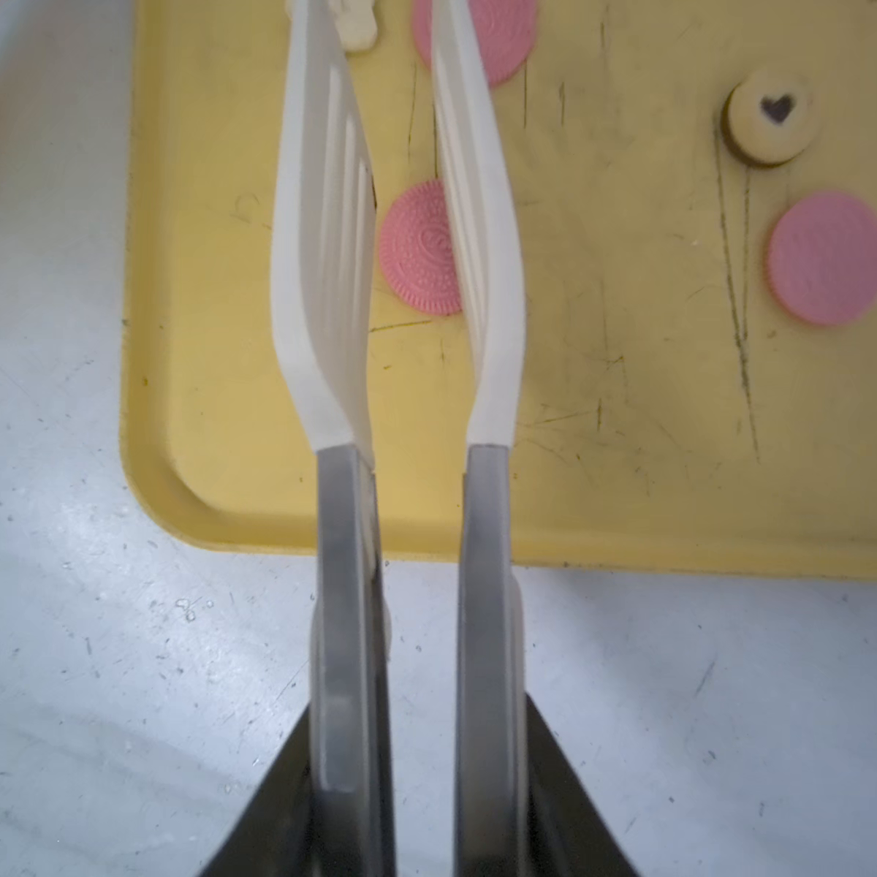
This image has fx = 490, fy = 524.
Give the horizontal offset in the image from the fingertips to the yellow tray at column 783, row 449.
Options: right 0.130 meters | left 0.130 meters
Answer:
right 0.130 meters
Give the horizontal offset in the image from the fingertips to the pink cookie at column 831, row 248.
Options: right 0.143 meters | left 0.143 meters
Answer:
right 0.143 meters
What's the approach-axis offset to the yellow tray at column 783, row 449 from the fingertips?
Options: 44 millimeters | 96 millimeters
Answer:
96 millimeters
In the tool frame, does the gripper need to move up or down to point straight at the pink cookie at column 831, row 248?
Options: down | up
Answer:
up
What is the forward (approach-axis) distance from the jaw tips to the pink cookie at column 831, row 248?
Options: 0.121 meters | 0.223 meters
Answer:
0.121 meters
